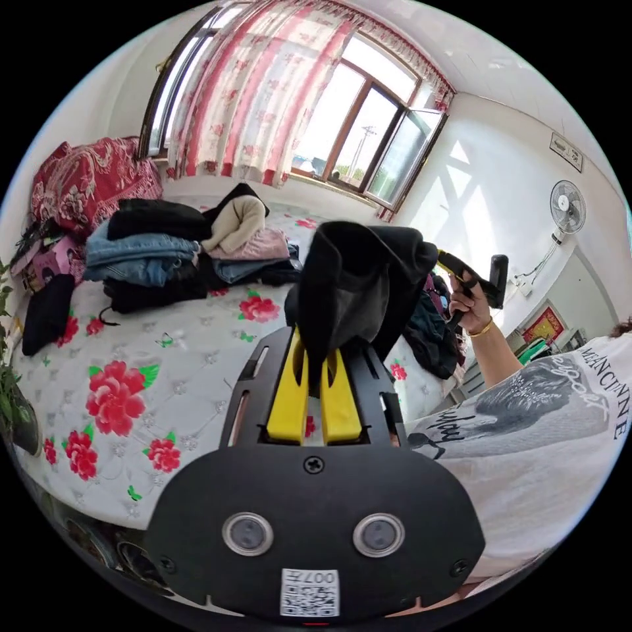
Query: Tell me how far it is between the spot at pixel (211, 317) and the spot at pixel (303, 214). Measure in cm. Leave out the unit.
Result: 156.6
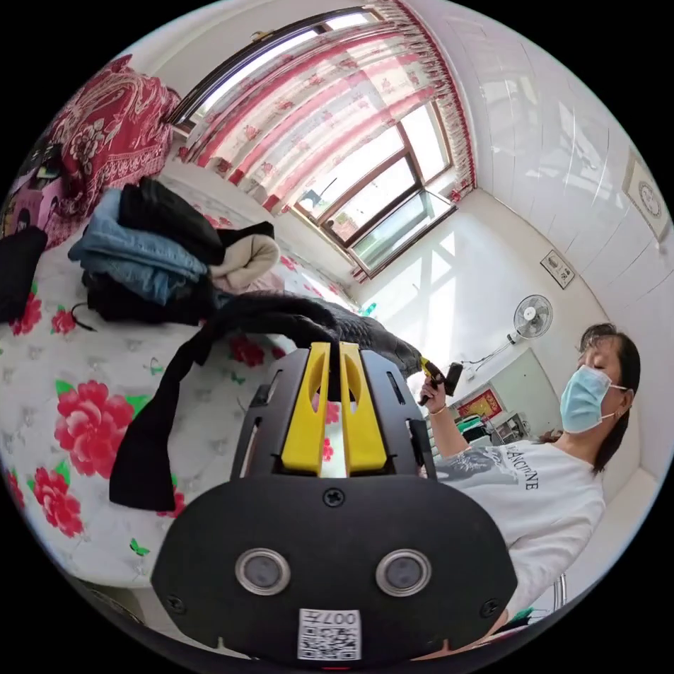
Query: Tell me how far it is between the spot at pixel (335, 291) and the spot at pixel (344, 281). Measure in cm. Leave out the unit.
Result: 46.9
